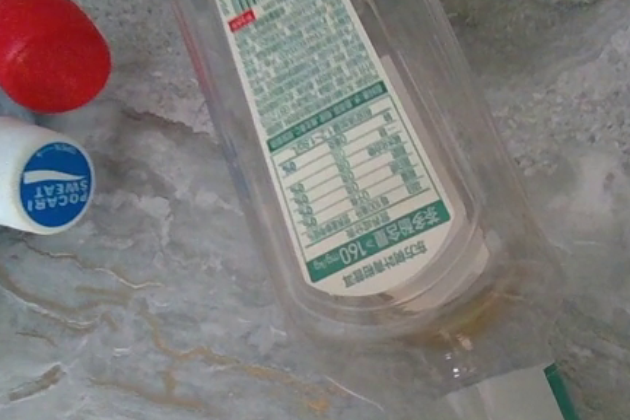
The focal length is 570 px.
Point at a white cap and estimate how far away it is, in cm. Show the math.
Pixel: (19, 172)
Endpoints: (8, 226), (33, 124)
Size in the image = √((33 − 8)² + (226 − 124)²) = 105 px
True size ≈ 2.9 cm
Depth = focal length × true size / size in the image = 570 × 2.9 / 105 = 15.7 cm
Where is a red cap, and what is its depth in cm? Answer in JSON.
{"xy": [41, 47], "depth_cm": 15.6}
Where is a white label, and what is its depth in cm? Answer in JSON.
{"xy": [362, 142], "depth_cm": 10.8}
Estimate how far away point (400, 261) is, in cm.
10.4
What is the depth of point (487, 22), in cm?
16.7
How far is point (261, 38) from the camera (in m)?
0.117
